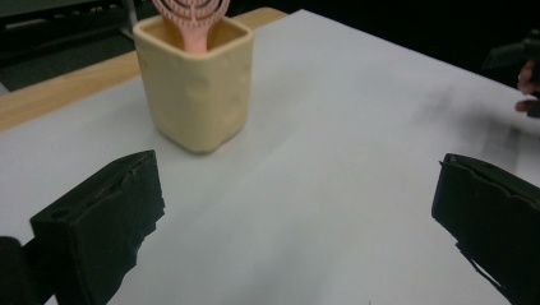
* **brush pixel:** column 192, row 14
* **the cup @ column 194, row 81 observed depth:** 22cm
